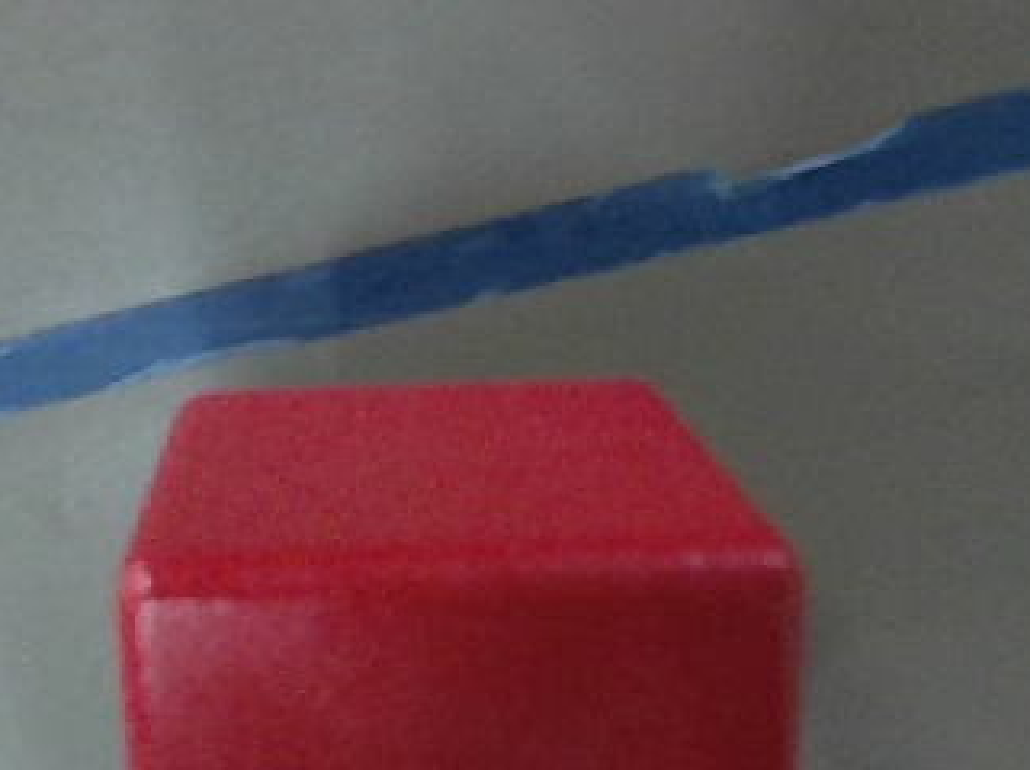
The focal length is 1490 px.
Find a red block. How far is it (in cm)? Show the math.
Location: (457, 640)
Opposite edges: (133, 755), (790, 755)
Size in the image = 790 - 133 = 657 px
True size ≈ 5.0 cm
Depth = focal length * true size / size in the image = 1490 * 5.0 / 657 = 11.3 cm
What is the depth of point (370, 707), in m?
0.11
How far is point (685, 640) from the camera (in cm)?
11.1
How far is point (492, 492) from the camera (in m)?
0.12
